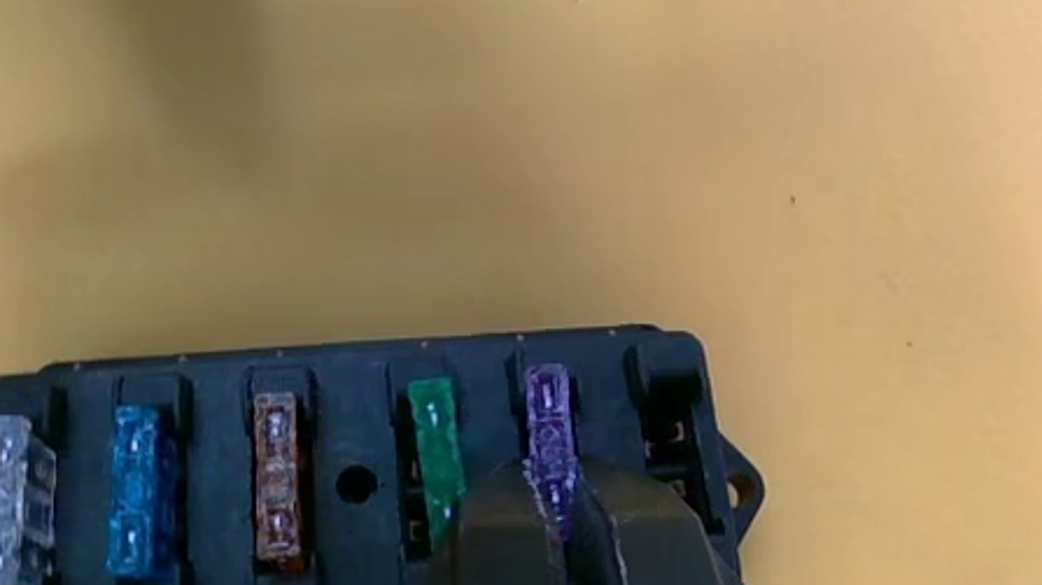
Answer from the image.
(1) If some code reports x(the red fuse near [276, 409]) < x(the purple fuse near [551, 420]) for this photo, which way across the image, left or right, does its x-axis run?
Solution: right
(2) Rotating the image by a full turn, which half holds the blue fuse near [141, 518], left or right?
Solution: left
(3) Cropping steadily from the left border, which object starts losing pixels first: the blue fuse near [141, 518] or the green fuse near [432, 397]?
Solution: the blue fuse
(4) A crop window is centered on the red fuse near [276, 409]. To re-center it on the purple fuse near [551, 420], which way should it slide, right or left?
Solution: right
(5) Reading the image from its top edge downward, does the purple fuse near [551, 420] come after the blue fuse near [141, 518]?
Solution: no
